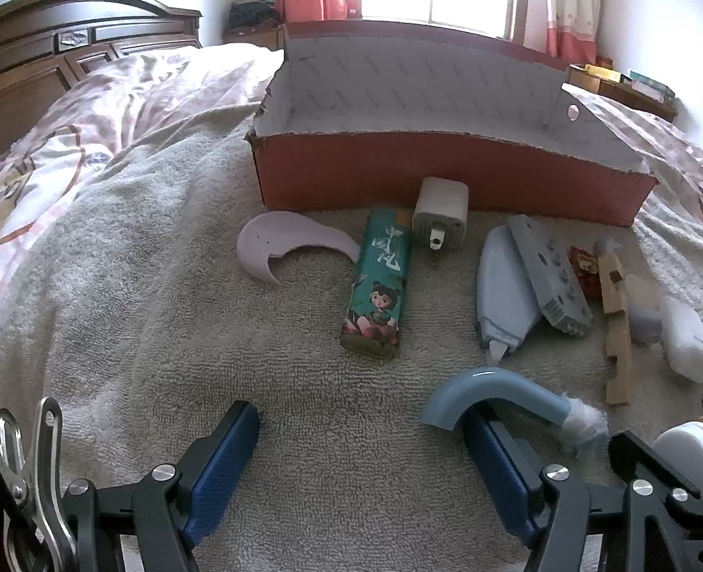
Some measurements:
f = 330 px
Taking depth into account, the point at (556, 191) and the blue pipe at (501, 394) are 14.1 cm apart.
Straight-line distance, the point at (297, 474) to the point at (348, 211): 13.4 cm.
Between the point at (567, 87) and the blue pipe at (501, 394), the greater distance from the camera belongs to the point at (567, 87).
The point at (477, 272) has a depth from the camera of 14.1 cm.
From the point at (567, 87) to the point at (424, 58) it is 48.2 cm.
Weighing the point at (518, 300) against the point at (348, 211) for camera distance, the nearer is the point at (518, 300).
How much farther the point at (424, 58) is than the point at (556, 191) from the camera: 7.5 cm.
